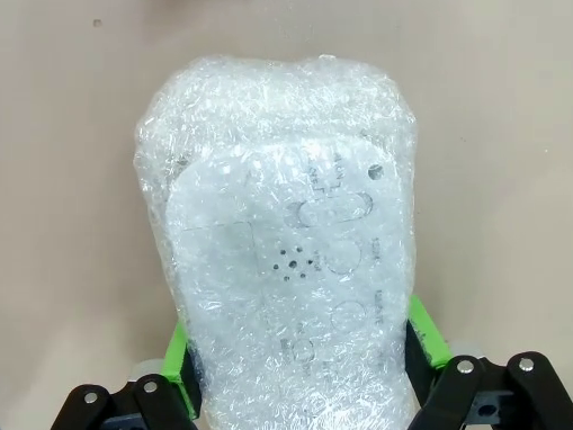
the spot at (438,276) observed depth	18 cm.
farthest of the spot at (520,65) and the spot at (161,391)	The spot at (520,65).
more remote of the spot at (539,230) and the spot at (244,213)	The spot at (539,230).
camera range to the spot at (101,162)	16 cm.
